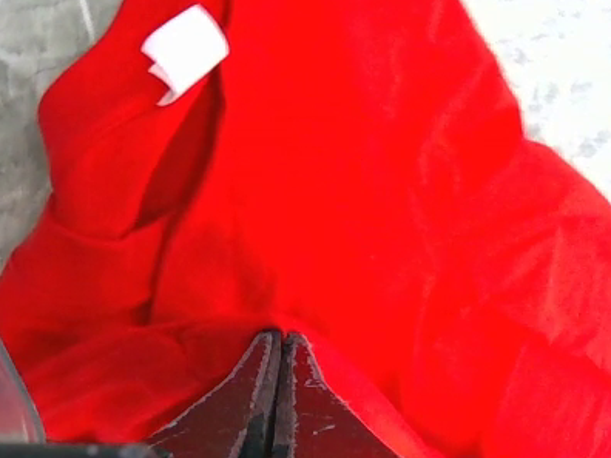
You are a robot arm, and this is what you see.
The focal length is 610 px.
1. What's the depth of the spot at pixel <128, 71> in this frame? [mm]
roughly 200 mm
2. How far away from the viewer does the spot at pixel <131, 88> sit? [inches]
roughly 7.9 in
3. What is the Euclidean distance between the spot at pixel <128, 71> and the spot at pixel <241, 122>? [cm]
roughly 4.8 cm
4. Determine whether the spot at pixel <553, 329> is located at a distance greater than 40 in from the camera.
no
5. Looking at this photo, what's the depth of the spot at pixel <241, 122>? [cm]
roughly 23.3 cm
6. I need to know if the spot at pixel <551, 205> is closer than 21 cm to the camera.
no
